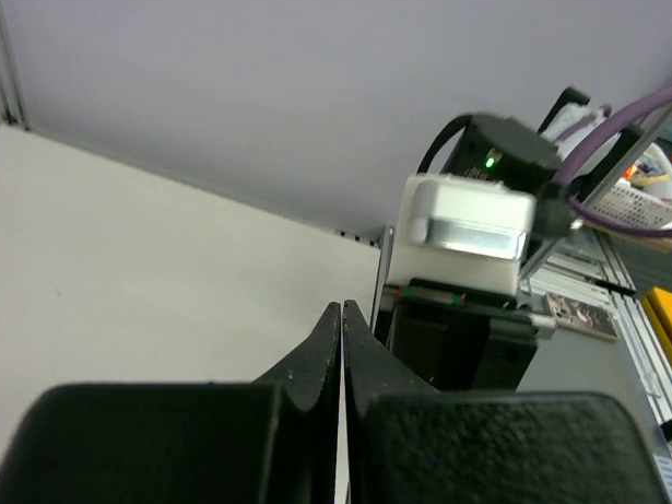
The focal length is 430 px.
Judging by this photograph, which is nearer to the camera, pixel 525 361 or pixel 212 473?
pixel 212 473

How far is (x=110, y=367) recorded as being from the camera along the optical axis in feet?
1.682

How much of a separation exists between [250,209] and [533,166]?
0.617 meters

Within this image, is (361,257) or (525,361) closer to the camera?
(525,361)

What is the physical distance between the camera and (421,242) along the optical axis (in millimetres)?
152

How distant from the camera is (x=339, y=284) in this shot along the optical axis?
0.711 m

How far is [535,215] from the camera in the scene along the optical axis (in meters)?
0.155

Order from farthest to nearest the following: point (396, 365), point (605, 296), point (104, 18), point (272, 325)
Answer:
point (605, 296), point (104, 18), point (272, 325), point (396, 365)

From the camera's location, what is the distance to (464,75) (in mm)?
638

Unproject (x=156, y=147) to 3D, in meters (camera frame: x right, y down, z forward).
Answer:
(-0.337, -0.197, 0.811)

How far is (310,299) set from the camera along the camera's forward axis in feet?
2.209

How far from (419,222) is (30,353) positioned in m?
0.534

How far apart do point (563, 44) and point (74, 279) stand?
0.746 metres

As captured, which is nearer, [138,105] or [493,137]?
[493,137]

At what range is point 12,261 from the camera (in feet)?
1.882

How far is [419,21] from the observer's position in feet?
1.967

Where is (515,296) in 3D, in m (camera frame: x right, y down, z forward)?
(0.082, 0.021, 0.194)

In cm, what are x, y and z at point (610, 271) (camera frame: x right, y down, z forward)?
(63.1, 4.5, 96.5)

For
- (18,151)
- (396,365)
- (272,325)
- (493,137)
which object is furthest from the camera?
(18,151)

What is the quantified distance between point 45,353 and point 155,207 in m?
0.291

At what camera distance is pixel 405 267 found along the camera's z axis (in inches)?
7.68

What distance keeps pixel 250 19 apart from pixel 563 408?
713 mm

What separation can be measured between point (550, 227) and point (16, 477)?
6.32 inches
